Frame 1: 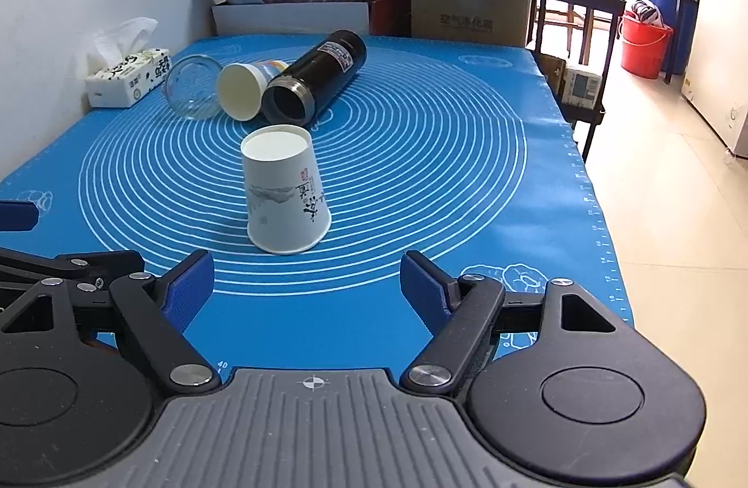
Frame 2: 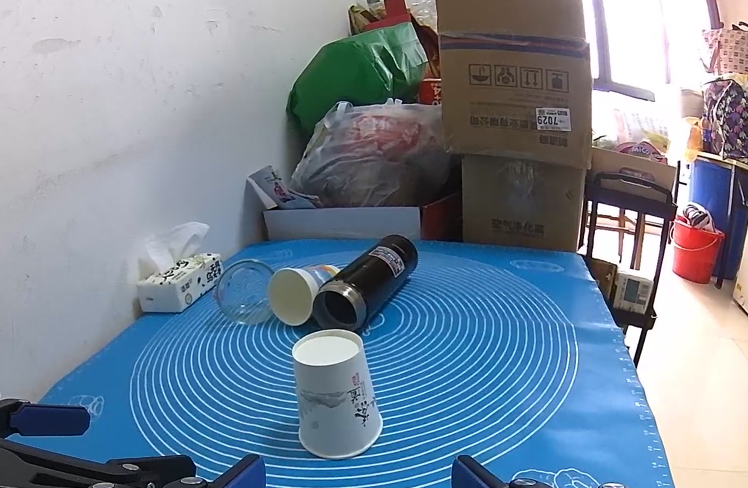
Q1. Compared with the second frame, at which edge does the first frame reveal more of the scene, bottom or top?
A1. bottom

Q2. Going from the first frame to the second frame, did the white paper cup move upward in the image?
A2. no

